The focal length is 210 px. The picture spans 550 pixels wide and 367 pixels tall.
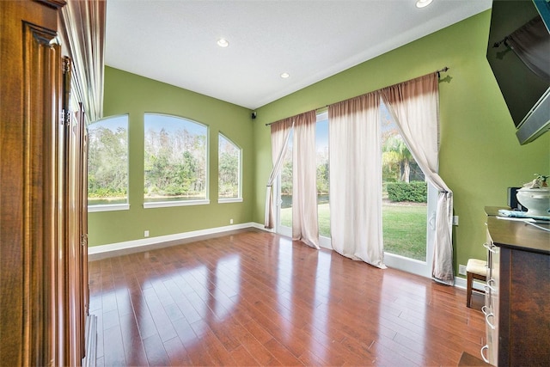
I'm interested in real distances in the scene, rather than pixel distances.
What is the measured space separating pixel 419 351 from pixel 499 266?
116 centimetres

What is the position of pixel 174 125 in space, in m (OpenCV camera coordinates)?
(-2.16, -1.23, 4.43)

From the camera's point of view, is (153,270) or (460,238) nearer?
(460,238)

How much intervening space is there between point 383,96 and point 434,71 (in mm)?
611

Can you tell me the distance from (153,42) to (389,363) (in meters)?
4.44

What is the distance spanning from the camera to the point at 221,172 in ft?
16.9

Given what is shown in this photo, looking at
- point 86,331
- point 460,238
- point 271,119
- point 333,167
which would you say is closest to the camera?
point 86,331

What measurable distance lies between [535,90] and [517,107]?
1.35 feet

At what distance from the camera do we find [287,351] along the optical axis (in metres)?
1.59

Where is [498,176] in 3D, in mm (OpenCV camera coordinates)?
(2448, -75, 2262)

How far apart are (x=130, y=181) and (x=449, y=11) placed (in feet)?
17.5

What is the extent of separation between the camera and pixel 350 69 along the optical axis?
354cm

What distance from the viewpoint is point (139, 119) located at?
13.0 ft

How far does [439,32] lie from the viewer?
262 centimetres

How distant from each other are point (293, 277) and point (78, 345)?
216cm

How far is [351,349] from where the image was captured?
5.32 feet

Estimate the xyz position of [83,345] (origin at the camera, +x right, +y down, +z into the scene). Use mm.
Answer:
(-1213, 1025, 1312)

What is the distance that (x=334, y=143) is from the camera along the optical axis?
12.1ft

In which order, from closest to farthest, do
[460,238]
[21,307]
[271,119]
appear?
[21,307] < [460,238] < [271,119]

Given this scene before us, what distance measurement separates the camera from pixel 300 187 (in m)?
4.29

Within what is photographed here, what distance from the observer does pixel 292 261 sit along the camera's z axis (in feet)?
10.9

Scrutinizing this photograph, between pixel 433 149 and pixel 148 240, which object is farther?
pixel 148 240

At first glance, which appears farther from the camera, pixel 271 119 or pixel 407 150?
pixel 271 119
